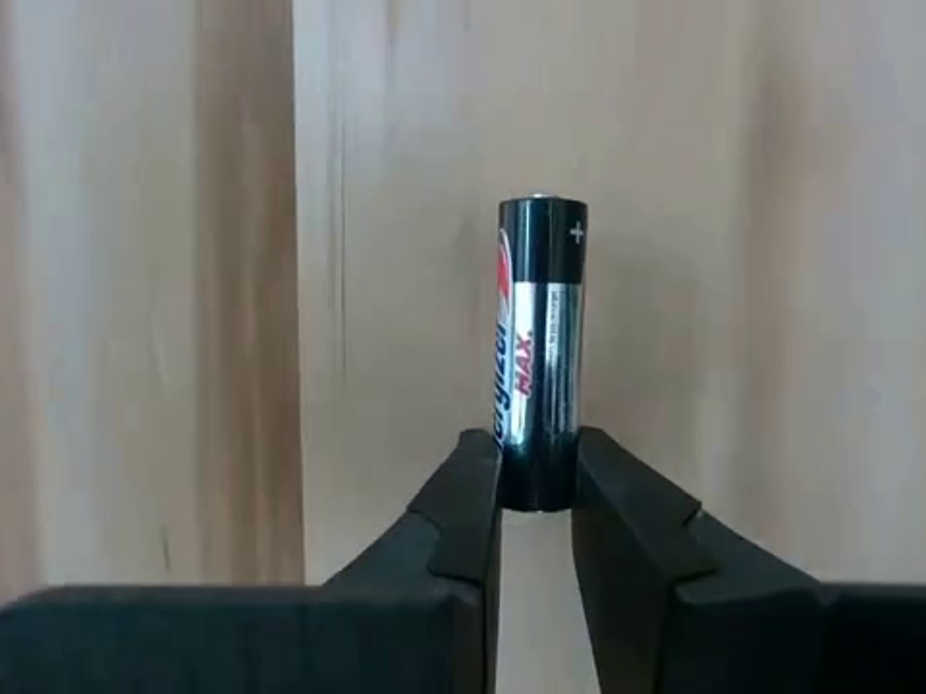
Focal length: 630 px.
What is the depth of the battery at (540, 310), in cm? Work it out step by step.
Physical span: about 4.7 cm
Edge pixels: (535, 510), (543, 196)
Span in the image = sqrt((543 - 535)^2 + (510 - 196)^2) = 314 px
Distance = focal length * physical span / span in the image = 630 * 4.7 / 314 = 9.4 cm
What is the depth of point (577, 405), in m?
0.099
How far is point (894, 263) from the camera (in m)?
0.139
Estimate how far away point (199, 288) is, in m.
0.109
